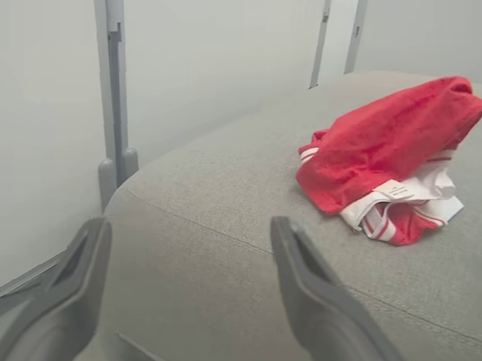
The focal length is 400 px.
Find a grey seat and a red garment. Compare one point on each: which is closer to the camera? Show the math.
Grey seat: pixel (475, 296), depth ≈ 33.6 cm
Red garment: pixel (384, 136), depth ≈ 41.7 cm
Depths: 33.6 < 41.7
Answer: grey seat
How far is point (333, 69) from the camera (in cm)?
155.3
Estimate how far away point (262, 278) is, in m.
0.403
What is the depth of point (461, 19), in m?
1.198
